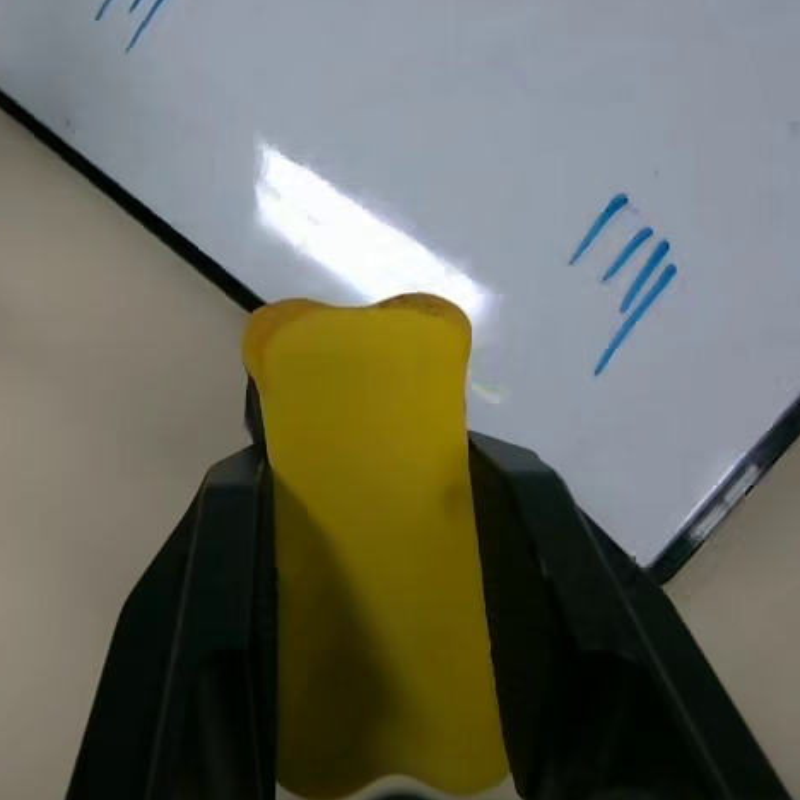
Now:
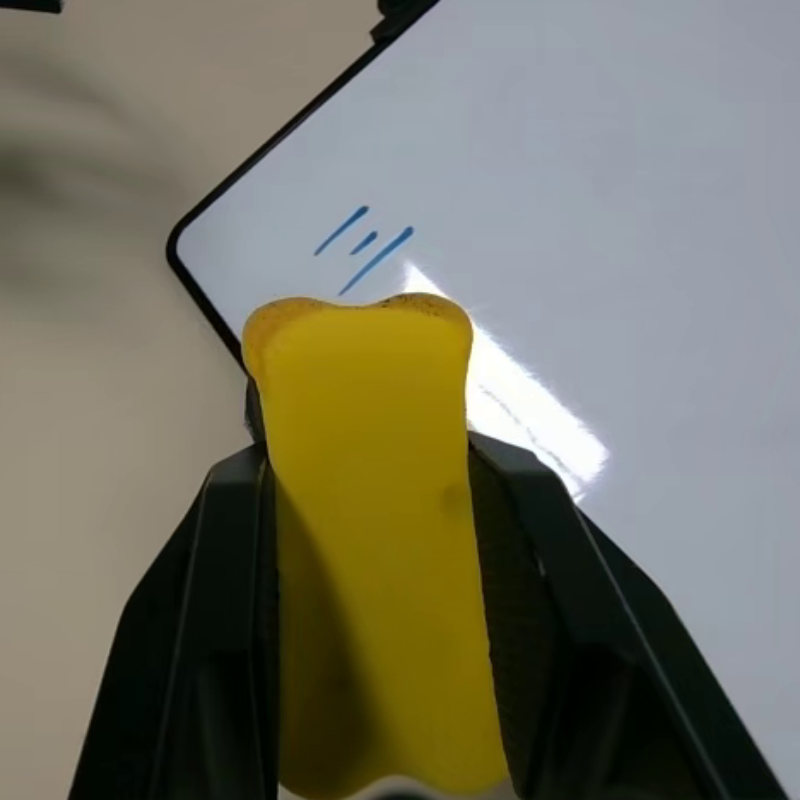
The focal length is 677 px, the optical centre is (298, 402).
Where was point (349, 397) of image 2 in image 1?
moved
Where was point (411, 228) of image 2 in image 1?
out of view
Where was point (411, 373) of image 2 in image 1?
moved
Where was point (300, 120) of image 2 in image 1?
out of view
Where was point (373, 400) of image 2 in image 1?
moved
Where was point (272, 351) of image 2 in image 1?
moved
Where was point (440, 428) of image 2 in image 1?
moved
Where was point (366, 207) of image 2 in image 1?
out of view
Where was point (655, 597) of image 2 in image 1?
on the gripper
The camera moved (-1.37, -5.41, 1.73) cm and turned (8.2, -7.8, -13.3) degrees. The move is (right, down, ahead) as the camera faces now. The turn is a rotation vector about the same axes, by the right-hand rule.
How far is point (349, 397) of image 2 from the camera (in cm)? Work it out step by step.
Same point in image 1: it moved, so can't triangulate
Depth ≈ 9.0 cm
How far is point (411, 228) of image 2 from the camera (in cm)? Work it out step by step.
Same point in image 1: out of view, so can't triangulate
Depth ≈ 20.7 cm
